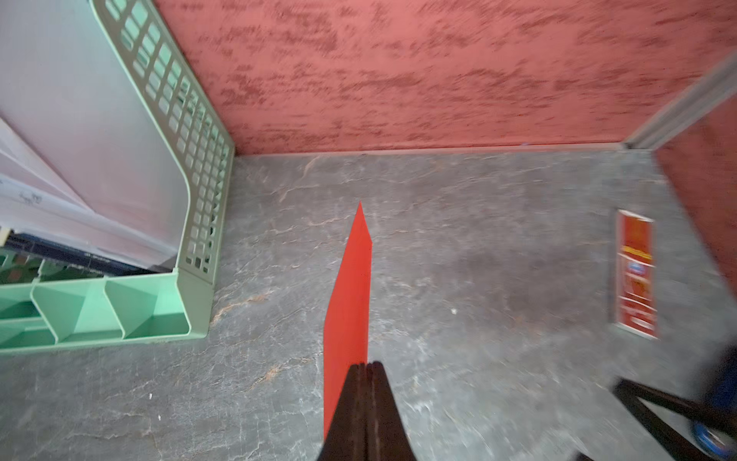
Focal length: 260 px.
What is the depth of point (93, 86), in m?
0.273
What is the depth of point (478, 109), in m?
0.462
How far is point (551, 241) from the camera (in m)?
0.440
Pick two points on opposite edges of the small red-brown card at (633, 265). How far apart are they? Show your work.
Real size ≈ 19.6 cm
Edge pixels: (631, 212), (636, 333)
Size in the image = √((636 − 631)² + (333 − 212)²) = 121 px
